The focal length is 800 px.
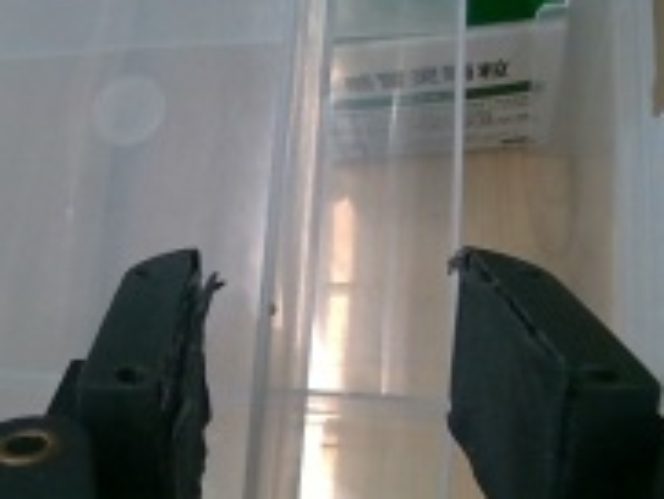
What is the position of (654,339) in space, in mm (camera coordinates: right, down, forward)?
(64, 18, 167)

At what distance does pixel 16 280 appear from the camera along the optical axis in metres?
0.30

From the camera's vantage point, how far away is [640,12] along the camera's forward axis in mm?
190

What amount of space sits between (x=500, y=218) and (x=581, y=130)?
0.04 meters

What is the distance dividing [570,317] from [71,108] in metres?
0.26

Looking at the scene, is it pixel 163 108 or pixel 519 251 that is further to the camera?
pixel 163 108

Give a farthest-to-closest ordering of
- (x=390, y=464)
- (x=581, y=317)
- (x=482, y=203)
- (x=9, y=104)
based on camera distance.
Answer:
(x=9, y=104)
(x=482, y=203)
(x=390, y=464)
(x=581, y=317)

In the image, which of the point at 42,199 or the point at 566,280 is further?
the point at 42,199

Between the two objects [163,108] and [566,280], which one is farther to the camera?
[163,108]

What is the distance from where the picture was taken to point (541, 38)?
0.704 ft

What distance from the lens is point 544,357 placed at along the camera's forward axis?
8.2 cm

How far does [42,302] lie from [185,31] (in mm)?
118

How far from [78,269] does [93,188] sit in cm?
3.2

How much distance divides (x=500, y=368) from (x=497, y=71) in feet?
0.51

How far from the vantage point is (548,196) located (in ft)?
0.91

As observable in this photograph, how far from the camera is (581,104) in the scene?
9.48 inches

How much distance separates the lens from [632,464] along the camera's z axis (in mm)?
78

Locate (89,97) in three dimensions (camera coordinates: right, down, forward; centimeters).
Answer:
(-9.6, -6.0, 30.7)

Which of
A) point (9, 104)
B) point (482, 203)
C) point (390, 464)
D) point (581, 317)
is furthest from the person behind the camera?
point (9, 104)

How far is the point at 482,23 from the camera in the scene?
8.49 inches

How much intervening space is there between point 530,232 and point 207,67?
0.13 metres

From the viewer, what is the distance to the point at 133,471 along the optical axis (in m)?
0.07

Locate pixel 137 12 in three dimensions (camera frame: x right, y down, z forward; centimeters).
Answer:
(-7.8, -9.4, 31.2)
